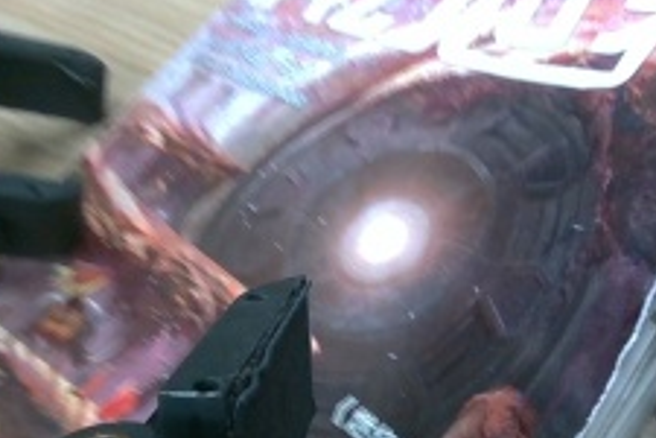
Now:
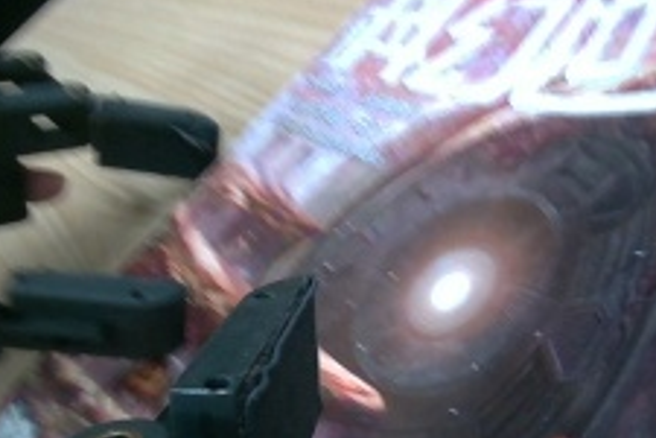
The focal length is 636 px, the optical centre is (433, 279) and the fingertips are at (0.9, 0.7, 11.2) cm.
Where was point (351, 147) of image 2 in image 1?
[273, 87]
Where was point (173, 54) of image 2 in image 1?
out of view
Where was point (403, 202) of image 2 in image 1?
[330, 147]
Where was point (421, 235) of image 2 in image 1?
[349, 181]
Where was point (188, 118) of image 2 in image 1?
[70, 54]
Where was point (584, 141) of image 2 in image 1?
[515, 106]
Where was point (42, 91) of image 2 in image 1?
out of view
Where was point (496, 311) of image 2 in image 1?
[431, 263]
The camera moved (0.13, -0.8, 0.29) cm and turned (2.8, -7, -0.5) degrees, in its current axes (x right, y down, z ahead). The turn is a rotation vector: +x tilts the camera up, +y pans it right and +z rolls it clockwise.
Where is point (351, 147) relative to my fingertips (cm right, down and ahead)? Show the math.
Same point in image 1: (273, 87)
Lens distortion: small
Corrected for the turn = (273, 87) rotated by (-2.8, 7, 0.5) degrees = (357, 123)
Disparity in y = 123 − 147 = -24 px
Pixels from centre = 123 − 279 = -156 px
Depth = (focal length × move down − pixels from centre × move ahead) / disparity = (636 × (-0.8) − (-156) × 0.29) / (-24) = (-508.8 − (-45.24)) / (-24) = -463.56 / (-24) = 19.3 cm
Right of the camera = (x − centre x) × depth / focal length = (351 − 433) × 19.3 / 636 = -2.5 cm
Down from the camera = (y − centre y) × depth / focal length = (147 − 279) × 19.3 / 636 = -4.0 cm
From the fingertips = (right, down, depth) − fingertips = (-2.5, -4.0, 19.3) − (0.9, 0.7, 11.2) = (-3.4, -4.7, 8.1) cm
If I closed now, would that point be between the fingertips? no
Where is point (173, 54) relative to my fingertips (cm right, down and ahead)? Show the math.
Same point in image 1: out of view, so can't triangulate
Depth ≈ 30.4 cm
Right of the camera ≈ -12.5 cm
Down from the camera ≈ -10.9 cm
From the fingertips = (right, down, depth) − fingertips = (-12.5, -10.9, 30.4) − (0.9, 0.7, 11.2) = (-13.4, -11.6, 19.2) cm
If I closed now, would that point be between the fingertips? no
